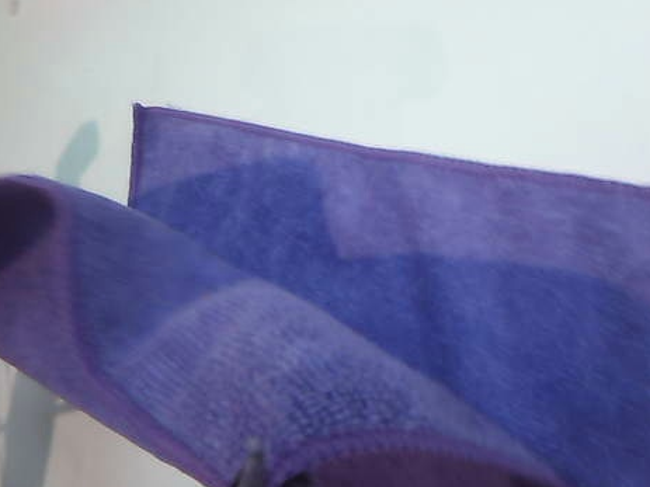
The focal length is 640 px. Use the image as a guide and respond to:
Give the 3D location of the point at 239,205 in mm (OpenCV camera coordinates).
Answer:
(-39, -17, 290)

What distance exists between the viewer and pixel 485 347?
196mm

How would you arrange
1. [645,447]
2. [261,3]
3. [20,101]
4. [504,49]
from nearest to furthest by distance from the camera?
[645,447], [504,49], [261,3], [20,101]

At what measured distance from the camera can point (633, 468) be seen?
0.165 meters

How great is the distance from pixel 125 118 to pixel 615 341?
11.99 inches

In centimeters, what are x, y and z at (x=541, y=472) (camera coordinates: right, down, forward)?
(5.8, 6.1, 17.3)

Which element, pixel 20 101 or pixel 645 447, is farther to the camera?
pixel 20 101

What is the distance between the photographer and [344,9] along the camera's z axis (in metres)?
0.254

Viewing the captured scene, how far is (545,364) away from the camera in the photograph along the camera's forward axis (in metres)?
0.182

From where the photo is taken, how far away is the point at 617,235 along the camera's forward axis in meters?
0.172

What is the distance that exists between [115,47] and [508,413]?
32.8cm

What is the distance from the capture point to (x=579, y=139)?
0.181 m

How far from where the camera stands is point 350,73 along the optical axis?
24.9 cm

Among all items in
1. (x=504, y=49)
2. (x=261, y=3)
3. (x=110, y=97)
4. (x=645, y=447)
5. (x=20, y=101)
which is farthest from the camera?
(x=20, y=101)

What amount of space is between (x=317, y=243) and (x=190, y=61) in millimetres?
143

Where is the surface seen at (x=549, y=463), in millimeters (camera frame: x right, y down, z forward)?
(62, 60, 179)

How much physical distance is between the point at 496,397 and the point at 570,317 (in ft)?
0.109

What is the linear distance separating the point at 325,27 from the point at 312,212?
0.256 feet

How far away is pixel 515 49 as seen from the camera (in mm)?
197

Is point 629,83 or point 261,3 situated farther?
point 261,3

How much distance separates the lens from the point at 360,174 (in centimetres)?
24.0

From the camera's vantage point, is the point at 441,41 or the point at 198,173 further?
the point at 198,173

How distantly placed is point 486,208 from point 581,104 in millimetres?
42
